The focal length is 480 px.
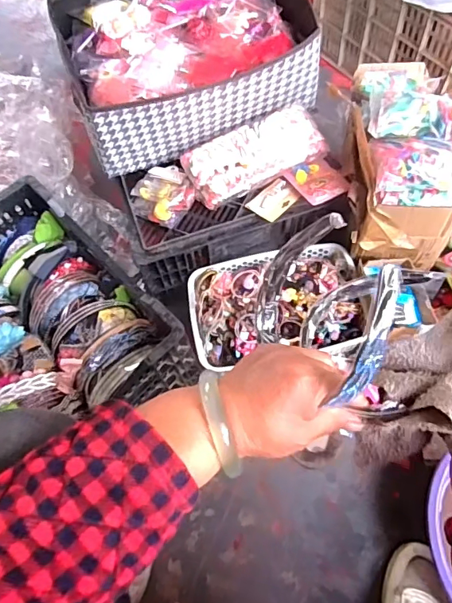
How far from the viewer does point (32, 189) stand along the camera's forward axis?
0.796m

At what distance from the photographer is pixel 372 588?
74.3 centimetres

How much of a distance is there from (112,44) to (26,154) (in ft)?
0.975

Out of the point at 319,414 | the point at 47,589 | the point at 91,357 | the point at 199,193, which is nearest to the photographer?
the point at 47,589

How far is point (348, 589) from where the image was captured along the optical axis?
74.4 cm

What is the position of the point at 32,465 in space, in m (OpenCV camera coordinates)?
(-0.124, 0.103, 0.320)

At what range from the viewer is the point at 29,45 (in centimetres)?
134.5

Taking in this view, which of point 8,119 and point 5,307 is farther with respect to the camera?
point 8,119

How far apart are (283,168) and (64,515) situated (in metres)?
0.613

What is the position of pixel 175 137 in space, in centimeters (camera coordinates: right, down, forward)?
(-8.4, -27.4, 76.8)

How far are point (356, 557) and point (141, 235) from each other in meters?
0.596

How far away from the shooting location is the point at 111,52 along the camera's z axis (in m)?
0.758

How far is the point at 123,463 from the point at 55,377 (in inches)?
18.29

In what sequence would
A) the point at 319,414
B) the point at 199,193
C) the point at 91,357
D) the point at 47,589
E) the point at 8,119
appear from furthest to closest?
the point at 8,119 > the point at 199,193 > the point at 91,357 > the point at 319,414 > the point at 47,589

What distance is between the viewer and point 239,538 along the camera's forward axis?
77.4cm

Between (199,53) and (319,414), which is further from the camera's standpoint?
(199,53)

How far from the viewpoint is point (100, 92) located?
0.718 meters

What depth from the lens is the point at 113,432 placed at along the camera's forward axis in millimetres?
325

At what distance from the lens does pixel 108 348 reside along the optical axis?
27.87 inches

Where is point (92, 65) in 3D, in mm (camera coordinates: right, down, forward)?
(-223, -395, 762)

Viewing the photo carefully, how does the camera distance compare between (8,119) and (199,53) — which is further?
(8,119)

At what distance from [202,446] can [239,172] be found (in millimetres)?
518

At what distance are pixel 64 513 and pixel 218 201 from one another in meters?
0.561
